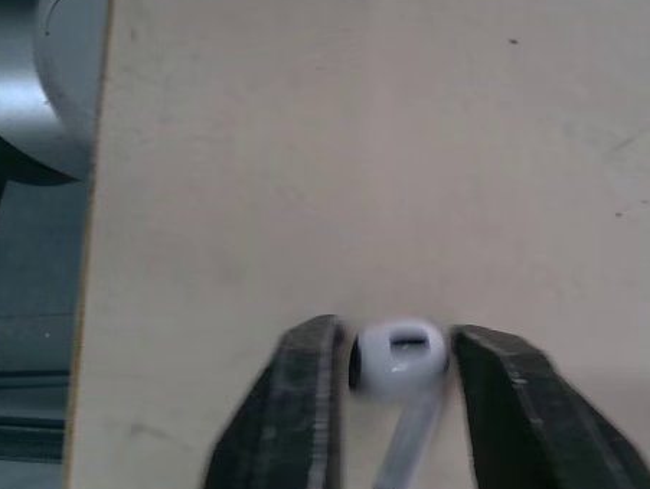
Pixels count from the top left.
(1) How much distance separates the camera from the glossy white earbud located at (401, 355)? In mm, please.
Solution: 92 mm
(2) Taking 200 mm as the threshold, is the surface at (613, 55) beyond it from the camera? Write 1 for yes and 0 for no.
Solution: 0
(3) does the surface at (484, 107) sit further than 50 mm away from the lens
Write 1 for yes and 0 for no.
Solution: 1
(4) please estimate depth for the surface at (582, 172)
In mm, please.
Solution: 97 mm
